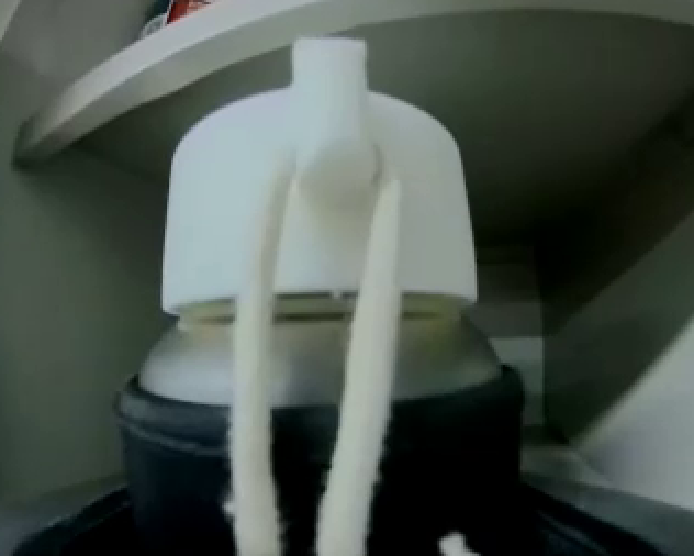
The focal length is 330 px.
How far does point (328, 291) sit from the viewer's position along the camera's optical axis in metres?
0.064

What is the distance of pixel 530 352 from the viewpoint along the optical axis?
1.127ft

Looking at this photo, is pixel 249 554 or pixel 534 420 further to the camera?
pixel 534 420

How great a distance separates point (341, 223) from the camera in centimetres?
6.6

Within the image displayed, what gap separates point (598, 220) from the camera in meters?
0.218

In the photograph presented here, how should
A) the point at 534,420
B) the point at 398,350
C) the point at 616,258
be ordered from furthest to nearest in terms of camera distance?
1. the point at 534,420
2. the point at 616,258
3. the point at 398,350

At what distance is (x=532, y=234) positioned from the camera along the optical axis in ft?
1.033

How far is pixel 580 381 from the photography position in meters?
0.242

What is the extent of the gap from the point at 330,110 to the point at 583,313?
281 mm

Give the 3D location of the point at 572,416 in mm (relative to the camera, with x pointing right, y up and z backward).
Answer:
(202, -117, -249)

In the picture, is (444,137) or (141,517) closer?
(141,517)

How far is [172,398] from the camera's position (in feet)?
0.206

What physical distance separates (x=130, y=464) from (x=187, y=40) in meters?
0.108

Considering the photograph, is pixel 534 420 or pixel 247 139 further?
pixel 534 420

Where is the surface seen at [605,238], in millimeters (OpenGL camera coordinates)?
(185, 32, -209)

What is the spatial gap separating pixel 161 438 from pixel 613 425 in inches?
10.44

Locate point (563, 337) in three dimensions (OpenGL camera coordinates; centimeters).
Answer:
(20.7, -5.2, -28.5)

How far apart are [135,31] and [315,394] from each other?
221mm

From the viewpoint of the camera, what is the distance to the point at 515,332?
0.354m

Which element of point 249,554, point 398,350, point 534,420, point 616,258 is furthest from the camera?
point 534,420

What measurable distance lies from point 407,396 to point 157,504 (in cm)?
5.9

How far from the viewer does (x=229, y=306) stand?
70mm
